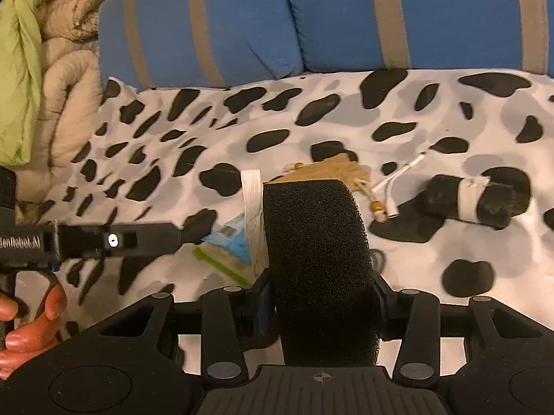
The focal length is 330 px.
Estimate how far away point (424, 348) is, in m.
0.065
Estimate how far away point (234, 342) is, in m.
0.067
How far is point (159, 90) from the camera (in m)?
0.700
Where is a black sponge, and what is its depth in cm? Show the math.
Location: (315, 230)
Opposite edges: (272, 280), (370, 269)
Apparent span = √((370 - 272)² + (280 - 269)²) = 99 px
Real span ≈ 3.5 cm
Distance = focal length × real span / apparent span = 330 × 3.5 / 99 = 11.7 cm
